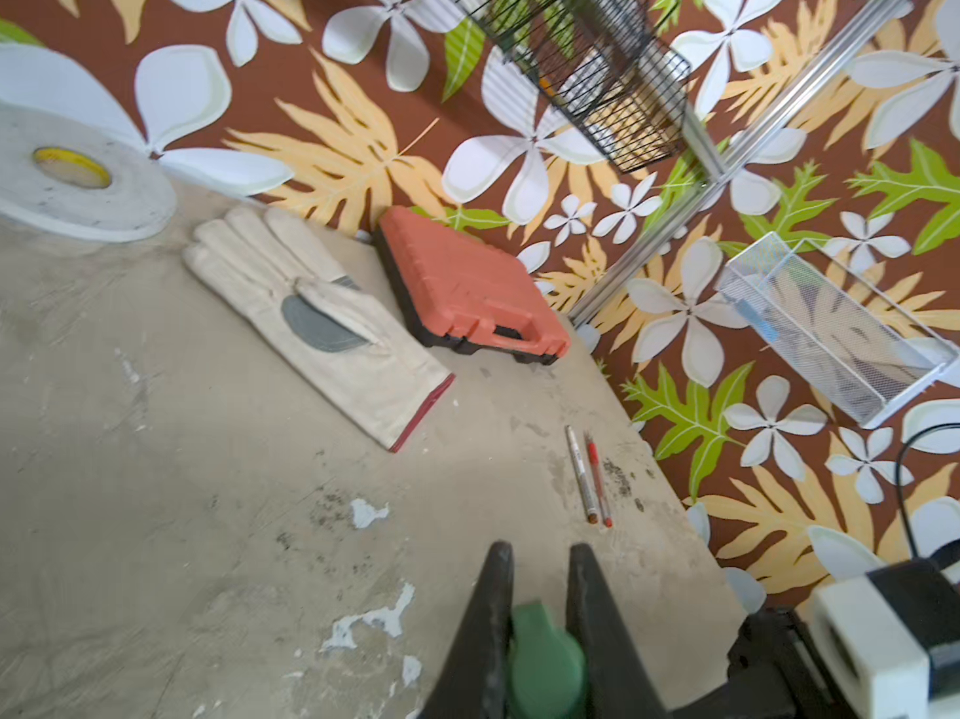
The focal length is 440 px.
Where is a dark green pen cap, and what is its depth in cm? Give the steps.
Position in the image: (545, 668)
Endpoints: (509, 660), (585, 660)
Size in the image = 585 − 509 = 76 px
True size ≈ 1.1 cm
Depth = focal length × true size / size in the image = 440 × 1.1 / 76 = 6.4 cm
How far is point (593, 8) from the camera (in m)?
0.48
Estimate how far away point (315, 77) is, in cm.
43.5
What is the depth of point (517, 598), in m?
0.36
